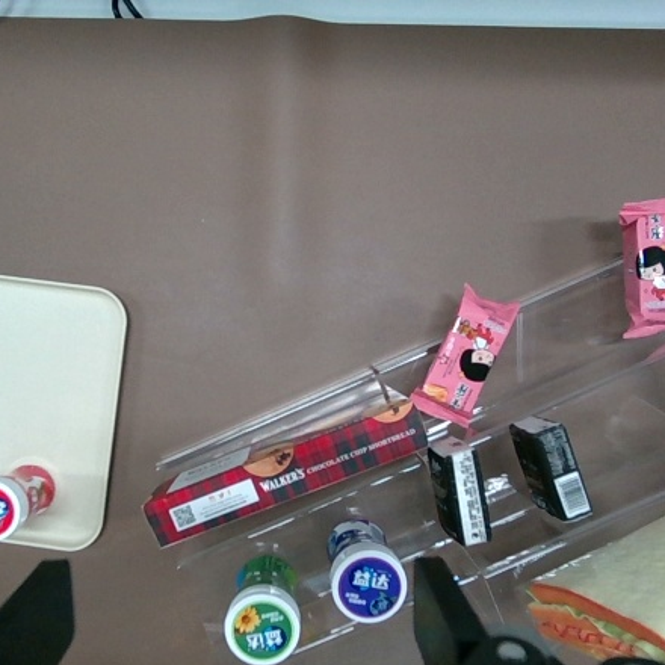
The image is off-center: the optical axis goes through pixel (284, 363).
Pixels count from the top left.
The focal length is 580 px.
1. How far and in which direction is the triangular wedge sandwich from the gripper's fingertips? Give it as x, y, z in centimeters using camera axes x right, y down, z forward.
23.4, 9.3, 20.7
